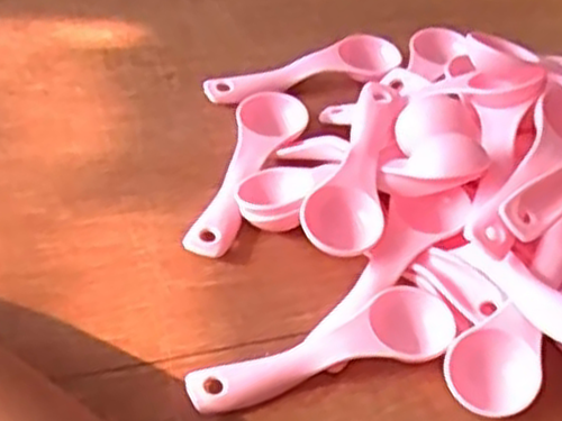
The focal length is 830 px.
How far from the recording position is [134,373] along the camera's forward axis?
0.34 metres

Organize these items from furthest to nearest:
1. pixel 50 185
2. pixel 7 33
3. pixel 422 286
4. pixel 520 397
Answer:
pixel 7 33 → pixel 50 185 → pixel 422 286 → pixel 520 397

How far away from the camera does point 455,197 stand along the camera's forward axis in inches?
15.66

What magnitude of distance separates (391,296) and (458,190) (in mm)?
69

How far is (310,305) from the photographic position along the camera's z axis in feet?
1.23

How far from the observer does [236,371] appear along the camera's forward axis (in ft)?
1.10

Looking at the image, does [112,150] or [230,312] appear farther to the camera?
[112,150]

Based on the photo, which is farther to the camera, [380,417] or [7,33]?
[7,33]

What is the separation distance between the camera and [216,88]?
0.47 meters

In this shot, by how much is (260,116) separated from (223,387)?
0.17 meters

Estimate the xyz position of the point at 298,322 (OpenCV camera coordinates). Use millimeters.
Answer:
(8, 50, 370)

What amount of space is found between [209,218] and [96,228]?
0.06 m

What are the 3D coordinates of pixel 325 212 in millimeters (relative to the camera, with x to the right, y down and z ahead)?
(20, 1, 381)

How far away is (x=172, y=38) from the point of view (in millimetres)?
514

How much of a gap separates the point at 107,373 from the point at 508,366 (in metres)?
0.16

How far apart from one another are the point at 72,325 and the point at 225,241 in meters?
0.08

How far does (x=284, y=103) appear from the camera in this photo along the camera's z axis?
1.500 ft

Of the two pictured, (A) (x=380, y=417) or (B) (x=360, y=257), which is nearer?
(A) (x=380, y=417)

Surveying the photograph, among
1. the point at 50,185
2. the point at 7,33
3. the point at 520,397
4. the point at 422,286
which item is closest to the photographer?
the point at 520,397

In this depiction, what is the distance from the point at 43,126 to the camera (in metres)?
0.45

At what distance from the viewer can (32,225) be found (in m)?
0.39

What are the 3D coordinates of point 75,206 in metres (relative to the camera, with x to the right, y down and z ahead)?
(-0.101, -0.002, 0.407)

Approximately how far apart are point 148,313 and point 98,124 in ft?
0.44
